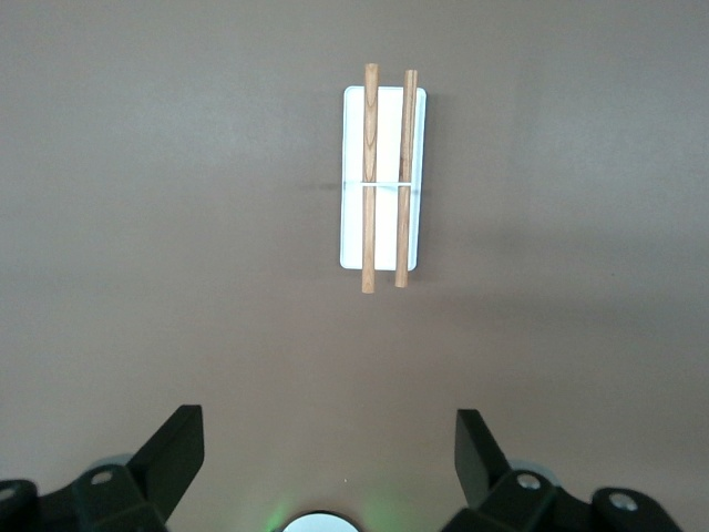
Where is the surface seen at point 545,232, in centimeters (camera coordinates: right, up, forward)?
(25.9, 5.3, 59.0)

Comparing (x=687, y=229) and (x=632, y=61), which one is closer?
(x=632, y=61)

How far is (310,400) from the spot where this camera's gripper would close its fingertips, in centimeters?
51.4

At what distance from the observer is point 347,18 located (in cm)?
54.2

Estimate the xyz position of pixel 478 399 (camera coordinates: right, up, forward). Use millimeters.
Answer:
(181, -194, 645)

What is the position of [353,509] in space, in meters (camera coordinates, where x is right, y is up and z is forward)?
(-0.007, -0.387, 0.693)

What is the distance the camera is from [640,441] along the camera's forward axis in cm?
64.8

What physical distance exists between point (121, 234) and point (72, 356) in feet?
0.700

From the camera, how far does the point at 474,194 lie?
58.3 cm

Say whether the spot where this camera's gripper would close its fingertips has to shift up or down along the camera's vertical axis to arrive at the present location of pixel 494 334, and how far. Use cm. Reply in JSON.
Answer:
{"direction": "down", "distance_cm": 3.0}

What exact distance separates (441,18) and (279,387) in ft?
1.828

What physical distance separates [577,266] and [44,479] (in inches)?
35.46

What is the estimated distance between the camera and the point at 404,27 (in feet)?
1.778

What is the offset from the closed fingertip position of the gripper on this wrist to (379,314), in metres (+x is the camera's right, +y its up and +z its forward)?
(0.041, -0.001, 0.460)

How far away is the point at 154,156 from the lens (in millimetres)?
588

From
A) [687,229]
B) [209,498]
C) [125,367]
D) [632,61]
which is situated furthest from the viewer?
[209,498]

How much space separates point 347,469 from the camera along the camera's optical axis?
0.678m

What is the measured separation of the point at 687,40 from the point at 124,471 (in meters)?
0.717

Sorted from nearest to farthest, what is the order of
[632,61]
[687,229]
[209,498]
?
1. [632,61]
2. [687,229]
3. [209,498]

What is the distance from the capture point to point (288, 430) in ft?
2.193

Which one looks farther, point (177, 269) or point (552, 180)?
point (177, 269)

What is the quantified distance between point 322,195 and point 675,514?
73.4 centimetres

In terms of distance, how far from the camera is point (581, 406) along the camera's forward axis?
64.0 cm

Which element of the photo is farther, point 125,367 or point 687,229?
point 125,367

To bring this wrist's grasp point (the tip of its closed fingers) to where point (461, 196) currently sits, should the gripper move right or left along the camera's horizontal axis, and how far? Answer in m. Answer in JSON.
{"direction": "right", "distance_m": 0.151}

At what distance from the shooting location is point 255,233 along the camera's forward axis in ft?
1.987

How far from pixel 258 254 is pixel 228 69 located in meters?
0.248
